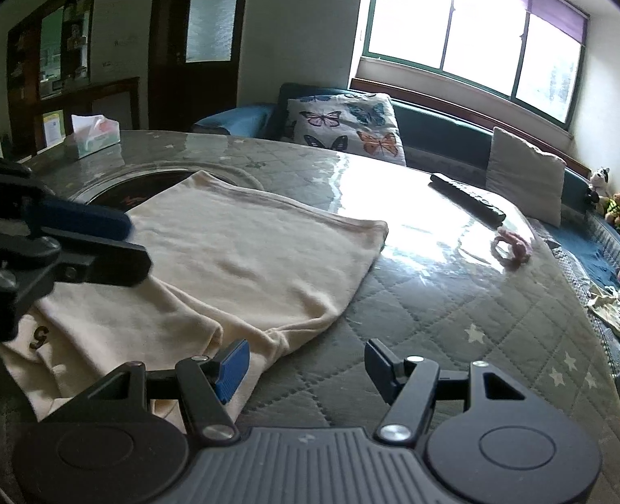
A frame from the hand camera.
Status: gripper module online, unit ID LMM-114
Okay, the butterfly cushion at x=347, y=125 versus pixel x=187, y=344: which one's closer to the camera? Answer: pixel x=187, y=344
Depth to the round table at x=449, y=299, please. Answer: 26.8 cm
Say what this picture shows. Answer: Black gripper jaws are near a cream cloth on a quilted grey table in a living room.
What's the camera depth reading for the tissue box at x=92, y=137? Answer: 49.6 cm
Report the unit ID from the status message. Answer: The unit ID is LMM-114.
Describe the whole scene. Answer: A cream piece of fabric lies partly folded on a table with a grey quilted cover, near a black remote and a tissue box. Behind the table is a blue sofa with cushions under a bright window. Black gripper parts with blue tips fill the front and left side of the view.
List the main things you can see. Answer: Gripper, cream cloth, table, remote, tissue box, cushions, sofa, window
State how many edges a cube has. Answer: Twelve edges
